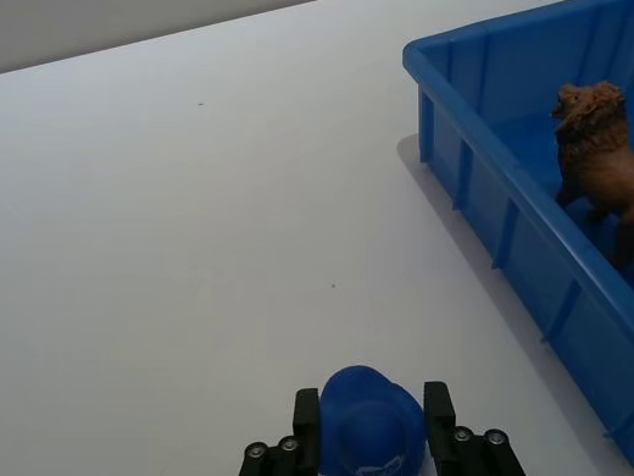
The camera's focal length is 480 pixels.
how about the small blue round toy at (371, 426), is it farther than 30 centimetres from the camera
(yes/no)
no

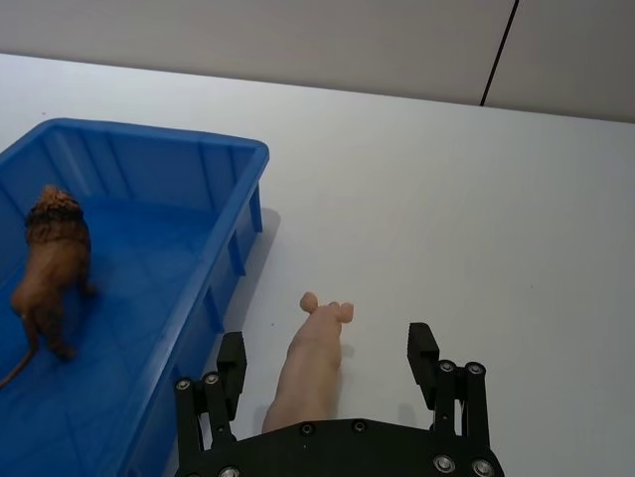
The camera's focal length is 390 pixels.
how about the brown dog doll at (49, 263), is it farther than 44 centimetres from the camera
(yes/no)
no

